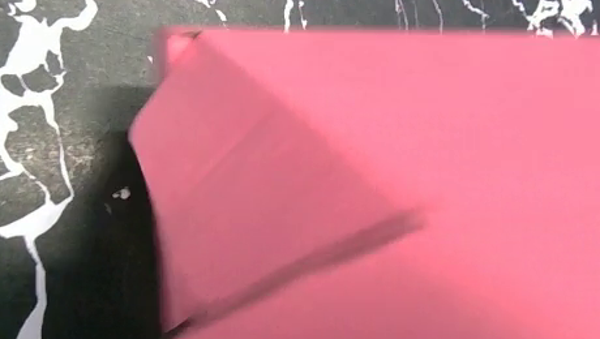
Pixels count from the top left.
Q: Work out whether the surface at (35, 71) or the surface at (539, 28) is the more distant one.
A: Looks like the surface at (539, 28).
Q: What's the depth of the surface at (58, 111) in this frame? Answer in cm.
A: Close to 15.0 cm.
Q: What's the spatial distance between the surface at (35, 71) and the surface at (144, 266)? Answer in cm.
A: Estimated: 5.9 cm.
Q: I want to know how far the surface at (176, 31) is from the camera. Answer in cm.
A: Roughly 16.8 cm.
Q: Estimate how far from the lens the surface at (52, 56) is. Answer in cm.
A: About 15.1 cm from the camera.
